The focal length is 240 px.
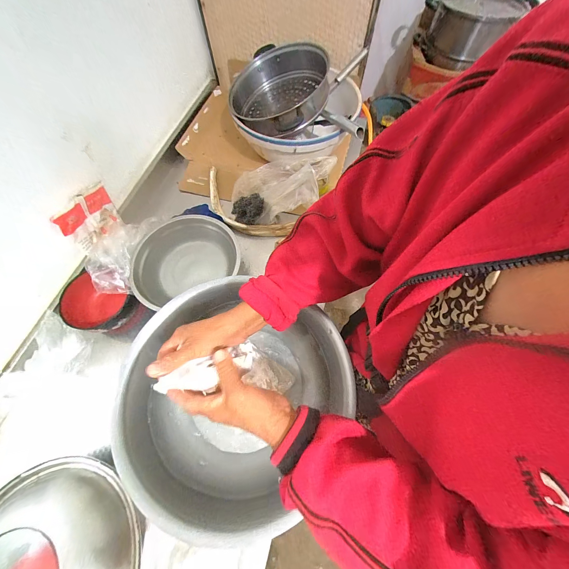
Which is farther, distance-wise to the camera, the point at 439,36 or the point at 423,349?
the point at 439,36

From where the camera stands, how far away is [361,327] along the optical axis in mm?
408

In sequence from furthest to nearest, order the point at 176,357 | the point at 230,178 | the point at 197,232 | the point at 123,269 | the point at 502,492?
the point at 230,178, the point at 197,232, the point at 123,269, the point at 176,357, the point at 502,492

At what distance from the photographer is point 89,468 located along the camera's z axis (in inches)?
16.16

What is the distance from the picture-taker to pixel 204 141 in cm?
80.0

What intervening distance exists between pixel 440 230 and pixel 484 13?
1685 mm

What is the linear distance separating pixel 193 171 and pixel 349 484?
82.8 cm

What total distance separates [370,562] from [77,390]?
0.63 m

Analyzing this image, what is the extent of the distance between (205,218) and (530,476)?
0.63 m

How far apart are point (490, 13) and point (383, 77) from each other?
1.790 feet

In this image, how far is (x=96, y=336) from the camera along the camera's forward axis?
559mm

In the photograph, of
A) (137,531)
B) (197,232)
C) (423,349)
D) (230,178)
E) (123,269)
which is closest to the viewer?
(423,349)

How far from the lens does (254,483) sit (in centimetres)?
40.5

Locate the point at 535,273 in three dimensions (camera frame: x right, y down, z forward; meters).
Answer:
(0.152, -0.007, 0.144)

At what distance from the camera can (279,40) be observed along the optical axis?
78.1 centimetres

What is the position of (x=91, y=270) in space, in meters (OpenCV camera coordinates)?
(-0.413, -0.030, 0.511)

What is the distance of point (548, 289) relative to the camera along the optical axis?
0.14 metres

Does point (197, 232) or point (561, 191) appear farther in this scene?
point (197, 232)

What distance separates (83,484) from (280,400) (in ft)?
1.31

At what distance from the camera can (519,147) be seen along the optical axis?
14.9 cm

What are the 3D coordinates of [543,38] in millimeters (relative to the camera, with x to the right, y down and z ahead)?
(159, -150, 146)

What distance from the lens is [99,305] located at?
2.005ft

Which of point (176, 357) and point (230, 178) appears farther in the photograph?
point (230, 178)
